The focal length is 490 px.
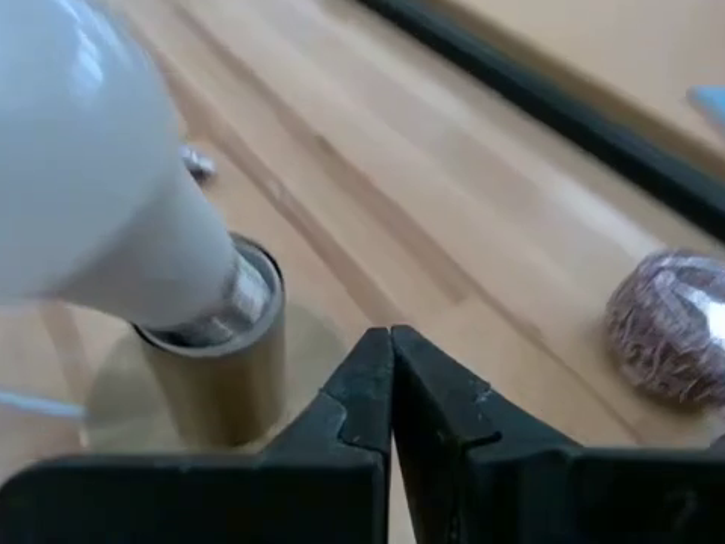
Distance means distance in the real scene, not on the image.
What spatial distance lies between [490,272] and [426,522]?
0.179 m

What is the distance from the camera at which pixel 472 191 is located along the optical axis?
0.287 m

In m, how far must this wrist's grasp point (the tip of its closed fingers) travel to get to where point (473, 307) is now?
0.131

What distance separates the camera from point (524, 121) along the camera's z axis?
0.342 meters

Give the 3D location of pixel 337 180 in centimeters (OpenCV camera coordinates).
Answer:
(-1.4, -5.2, 28.0)

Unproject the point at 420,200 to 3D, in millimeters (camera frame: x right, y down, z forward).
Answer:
(32, -40, 277)

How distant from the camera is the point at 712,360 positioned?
17.9cm

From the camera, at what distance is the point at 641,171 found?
30.4 cm

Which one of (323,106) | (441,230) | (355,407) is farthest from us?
(323,106)

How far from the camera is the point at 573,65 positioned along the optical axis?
393mm

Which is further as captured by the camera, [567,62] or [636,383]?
[567,62]

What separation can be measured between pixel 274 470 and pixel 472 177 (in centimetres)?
27.9

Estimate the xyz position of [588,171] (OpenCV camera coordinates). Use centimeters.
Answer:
(14.1, -6.3, 31.2)

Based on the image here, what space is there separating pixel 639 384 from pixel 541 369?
0.039 meters

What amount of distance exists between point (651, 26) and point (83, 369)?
536 mm

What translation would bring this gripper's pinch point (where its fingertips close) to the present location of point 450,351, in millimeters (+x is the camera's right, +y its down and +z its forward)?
(31, 15, 106)

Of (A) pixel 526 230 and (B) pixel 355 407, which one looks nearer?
(B) pixel 355 407

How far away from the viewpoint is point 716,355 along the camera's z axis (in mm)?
180

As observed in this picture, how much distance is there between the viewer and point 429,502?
0.078m

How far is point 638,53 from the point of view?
421 mm

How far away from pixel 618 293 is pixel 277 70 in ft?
0.879

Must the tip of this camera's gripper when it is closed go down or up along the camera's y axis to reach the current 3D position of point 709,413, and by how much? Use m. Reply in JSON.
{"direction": "down", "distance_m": 0.040}

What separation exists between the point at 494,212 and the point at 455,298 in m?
0.069

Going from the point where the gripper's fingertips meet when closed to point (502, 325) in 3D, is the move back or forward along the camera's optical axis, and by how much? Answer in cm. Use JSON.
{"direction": "forward", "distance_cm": 11.8}

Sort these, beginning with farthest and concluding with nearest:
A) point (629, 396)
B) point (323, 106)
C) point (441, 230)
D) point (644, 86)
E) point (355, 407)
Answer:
point (644, 86), point (323, 106), point (441, 230), point (629, 396), point (355, 407)

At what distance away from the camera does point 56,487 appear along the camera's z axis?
0.034 metres

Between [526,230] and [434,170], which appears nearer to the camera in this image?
[526,230]
